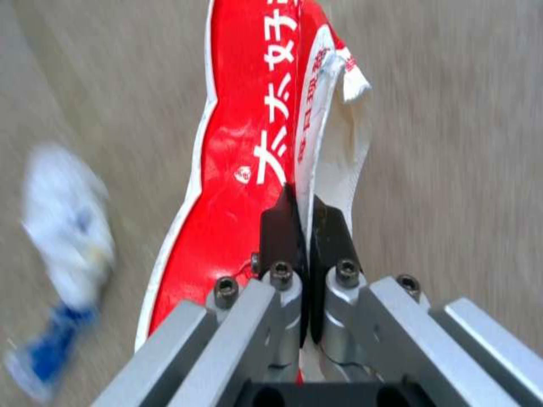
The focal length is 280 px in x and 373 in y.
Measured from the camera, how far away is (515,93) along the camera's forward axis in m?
0.273

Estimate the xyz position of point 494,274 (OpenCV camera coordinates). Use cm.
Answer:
(17.6, 4.1, 22.2)

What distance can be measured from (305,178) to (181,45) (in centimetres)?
36.6

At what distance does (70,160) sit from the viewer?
1.000 ft

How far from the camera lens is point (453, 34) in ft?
1.035

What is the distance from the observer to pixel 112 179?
1.115ft

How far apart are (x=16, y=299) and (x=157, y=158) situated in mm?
191

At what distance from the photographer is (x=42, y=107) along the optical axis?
422mm

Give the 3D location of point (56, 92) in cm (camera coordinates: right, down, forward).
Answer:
(-34.0, -13.4, 42.8)

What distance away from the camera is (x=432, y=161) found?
10.46 inches

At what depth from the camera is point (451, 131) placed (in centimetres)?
27.3

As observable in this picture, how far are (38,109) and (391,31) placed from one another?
516 millimetres

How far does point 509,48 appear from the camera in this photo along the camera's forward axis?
29.3cm

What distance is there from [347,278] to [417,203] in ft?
0.653

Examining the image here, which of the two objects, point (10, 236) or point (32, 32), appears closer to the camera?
point (10, 236)

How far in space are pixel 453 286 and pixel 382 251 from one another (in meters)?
0.058

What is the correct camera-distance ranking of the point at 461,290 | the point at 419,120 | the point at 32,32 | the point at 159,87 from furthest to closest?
the point at 32,32 > the point at 159,87 > the point at 419,120 > the point at 461,290

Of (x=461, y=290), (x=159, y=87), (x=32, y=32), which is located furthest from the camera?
(x=32, y=32)

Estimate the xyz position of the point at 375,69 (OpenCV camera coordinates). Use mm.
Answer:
(117, -119, 320)

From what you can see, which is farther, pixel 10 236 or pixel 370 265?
pixel 10 236

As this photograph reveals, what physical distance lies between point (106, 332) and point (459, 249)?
331 millimetres

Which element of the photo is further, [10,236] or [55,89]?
[55,89]

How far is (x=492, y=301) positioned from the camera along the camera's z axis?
215 millimetres
